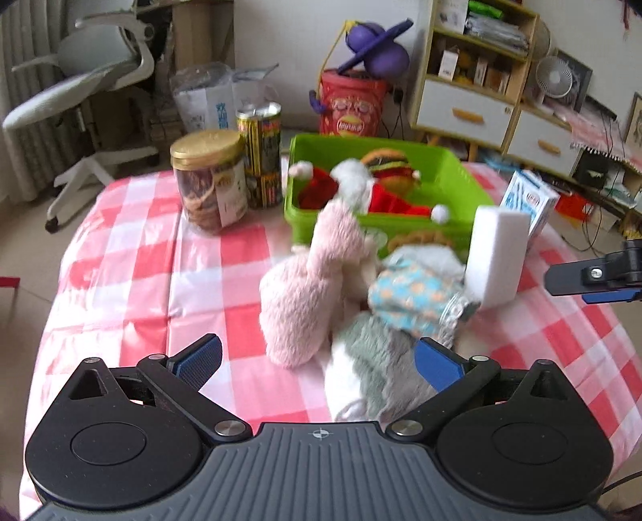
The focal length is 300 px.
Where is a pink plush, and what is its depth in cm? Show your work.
Pixel: (301, 299)
Opposite edges: (271, 360), (346, 205)
Size in the image = √((346 − 271)² + (360 − 205)²) = 172 px
Real size ≈ 13.2 cm
Depth = focal length × real size ÷ size in the image = 300 × 13.2 ÷ 172 = 23.0 cm
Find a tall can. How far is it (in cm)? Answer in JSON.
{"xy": [259, 124], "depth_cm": 30.0}
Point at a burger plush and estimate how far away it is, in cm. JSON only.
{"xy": [389, 165], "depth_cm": 34.5}
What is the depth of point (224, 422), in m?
0.062
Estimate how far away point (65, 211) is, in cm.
86.6
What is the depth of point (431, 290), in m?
0.177
